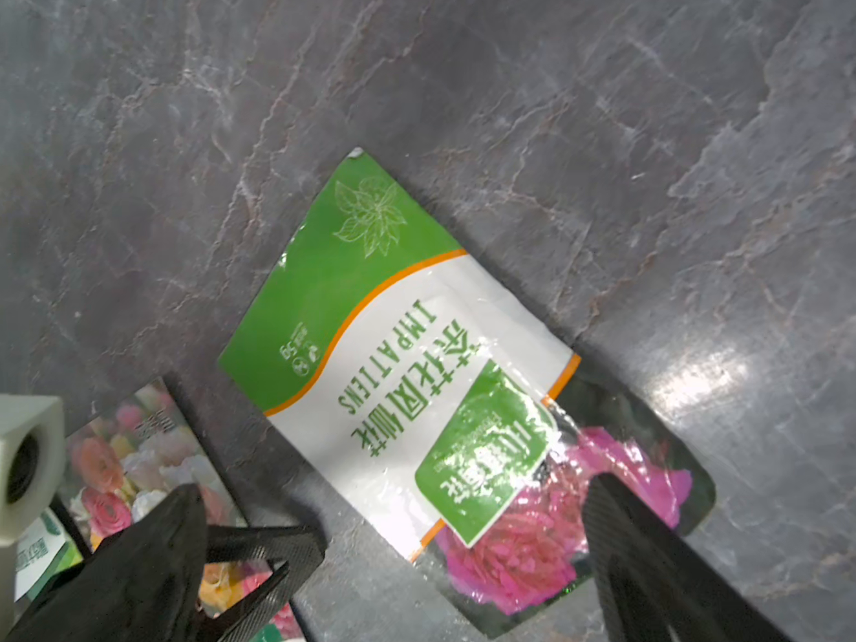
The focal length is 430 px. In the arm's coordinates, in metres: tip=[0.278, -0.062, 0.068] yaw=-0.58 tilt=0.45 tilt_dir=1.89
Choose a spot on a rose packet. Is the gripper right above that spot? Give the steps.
Rose packet: pixel (450, 417)
Going straight down, the gripper lands at: (452, 401)
Gap right in the picture: about -0.001 m
Gap up in the picture: about -0.006 m
Picture right, in the arm's axes = (cos(yaw), sin(yaw)) = (cos(-0.58), sin(-0.58)) = (0.836, -0.548)
Picture up, in the arm's axes = (-sin(yaw), cos(yaw)) = (0.548, 0.836)
Move = gap right * picture right + gap up * picture up = -0.001 * (0.836, -0.548) + (-0.006) * (0.548, 0.836) = (-0.004, -0.004) m
New position = tip + move = (0.278, -0.062) + (-0.004, -0.004) = (0.274, -0.066) m
Distance to move = sqrt((-0.004)^2 + (-0.004)^2) = 0.006 m
Lined up (within 0.02 m)? 0.006 < 0.02, so yes
